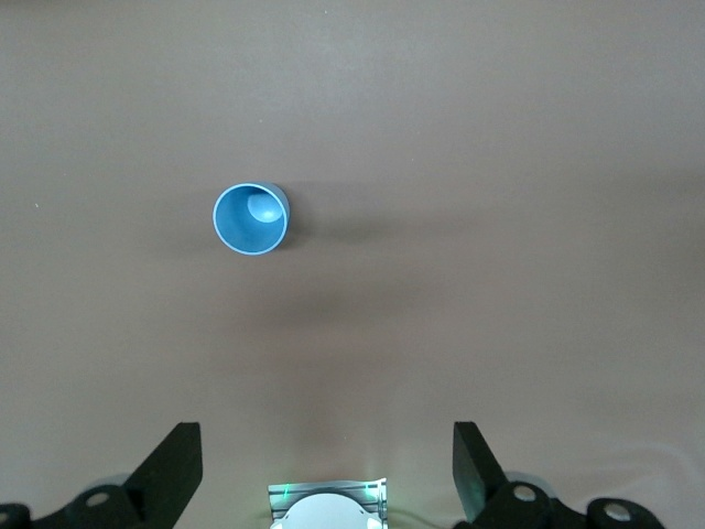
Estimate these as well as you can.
distance from camera to point x=584, y=157? Give it in millimetres. Number only.
554
Could you figure out which of point x=415, y=284 and point x=224, y=93 is farther away?
point x=415, y=284
Depth-wise, point x=412, y=77 or point x=566, y=395: which comes first?
point x=412, y=77
Give me the depth of point x=242, y=282. Give it in millimetres. Number only.
588
distance camera point x=614, y=229
Give it in millimetres. Number only.
586
Point x=415, y=284 from point x=584, y=157, distance? Give it in millimetres. Number only.
277
